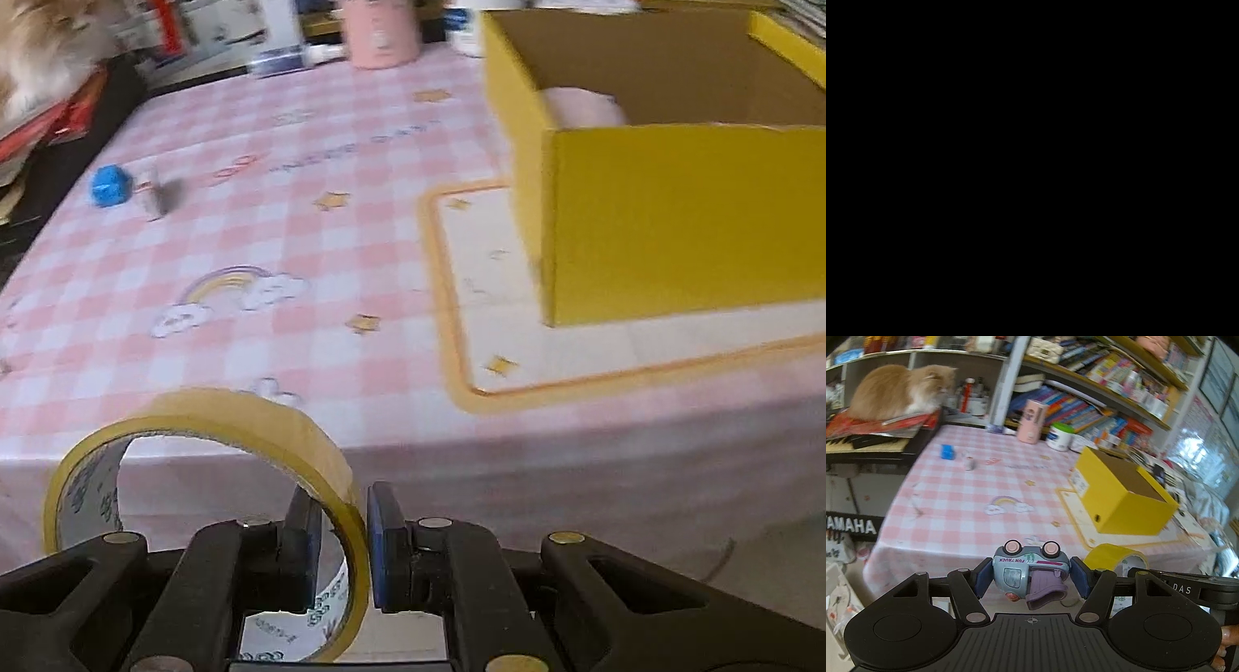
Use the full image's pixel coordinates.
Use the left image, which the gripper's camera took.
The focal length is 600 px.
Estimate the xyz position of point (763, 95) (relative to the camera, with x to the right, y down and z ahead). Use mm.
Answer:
(287, -190, 400)

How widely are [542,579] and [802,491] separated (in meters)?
0.344

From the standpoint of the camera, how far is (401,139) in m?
0.498

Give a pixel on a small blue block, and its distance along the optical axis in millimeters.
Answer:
(109, 187), 486 millimeters

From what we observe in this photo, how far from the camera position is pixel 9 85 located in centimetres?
55.2

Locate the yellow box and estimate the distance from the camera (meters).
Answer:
[700, 153], 0.244 meters

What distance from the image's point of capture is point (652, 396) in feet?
0.923

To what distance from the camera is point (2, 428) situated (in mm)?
314

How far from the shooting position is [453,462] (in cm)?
28.6

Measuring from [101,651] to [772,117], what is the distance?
0.515 metres

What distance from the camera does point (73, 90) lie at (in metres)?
0.589

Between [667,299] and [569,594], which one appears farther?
[667,299]

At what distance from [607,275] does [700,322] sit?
6.7cm

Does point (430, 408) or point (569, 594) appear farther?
point (430, 408)

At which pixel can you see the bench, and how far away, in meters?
(327,266), 0.382 meters

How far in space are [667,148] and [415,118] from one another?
12.83 inches

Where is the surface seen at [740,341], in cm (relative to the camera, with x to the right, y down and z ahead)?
(18.0, 0.2, 29.8)

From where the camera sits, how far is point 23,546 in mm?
356

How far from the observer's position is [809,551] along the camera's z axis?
0.870m
